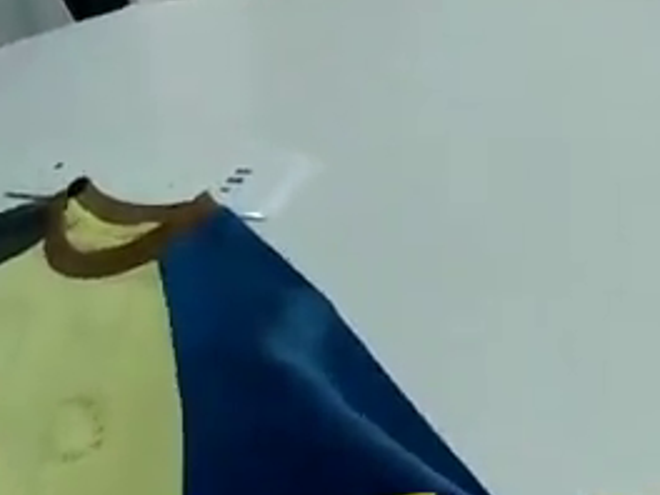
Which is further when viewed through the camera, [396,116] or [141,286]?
[396,116]

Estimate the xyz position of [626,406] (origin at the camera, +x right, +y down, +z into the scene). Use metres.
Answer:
(0.101, 0.057, 0.157)

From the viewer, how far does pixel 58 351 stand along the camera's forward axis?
0.237 m

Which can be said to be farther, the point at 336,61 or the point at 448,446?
the point at 336,61

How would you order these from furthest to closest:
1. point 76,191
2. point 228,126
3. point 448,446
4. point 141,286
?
point 228,126, point 76,191, point 141,286, point 448,446

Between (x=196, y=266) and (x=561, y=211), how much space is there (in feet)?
0.612

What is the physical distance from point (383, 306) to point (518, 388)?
0.226 feet

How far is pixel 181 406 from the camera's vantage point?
19.7cm

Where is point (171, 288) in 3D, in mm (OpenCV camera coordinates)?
(-80, 19, 253)

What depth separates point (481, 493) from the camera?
145 mm

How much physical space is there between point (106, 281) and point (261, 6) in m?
0.582

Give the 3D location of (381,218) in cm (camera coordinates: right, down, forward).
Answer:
(2.6, -1.5, 26.9)

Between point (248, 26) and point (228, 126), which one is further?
point (248, 26)

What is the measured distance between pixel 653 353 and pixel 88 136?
1.558 ft

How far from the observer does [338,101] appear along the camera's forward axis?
0.395m

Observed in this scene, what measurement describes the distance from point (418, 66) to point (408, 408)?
13.01 inches

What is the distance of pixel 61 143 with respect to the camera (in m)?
0.456

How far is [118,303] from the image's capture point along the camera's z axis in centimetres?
25.3

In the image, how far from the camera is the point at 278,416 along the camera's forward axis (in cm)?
17.2

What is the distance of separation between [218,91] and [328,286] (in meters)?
0.292

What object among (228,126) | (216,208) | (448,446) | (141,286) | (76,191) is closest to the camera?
(448,446)

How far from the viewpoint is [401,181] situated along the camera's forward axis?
11.53 inches

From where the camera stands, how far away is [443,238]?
0.247 metres
